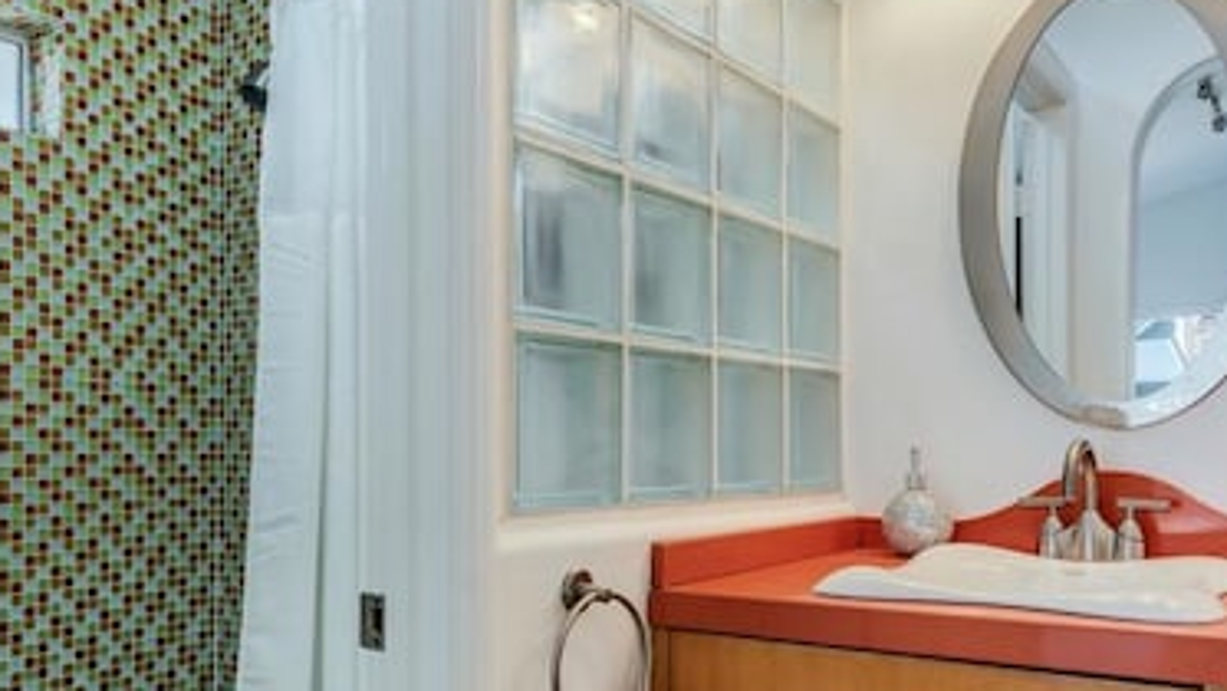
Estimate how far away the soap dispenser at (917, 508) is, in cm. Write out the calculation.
Endpoints: (908, 451), (949, 541)
Physical size ≈ 16.9 cm
Size in the image = √((949 − 908)² + (541 − 451)²) = 99 px
Focal length ≈ 960 px
Depth = focal length × physical size / size in the image = 960 × 16.9 / 99 = 163.9 cm
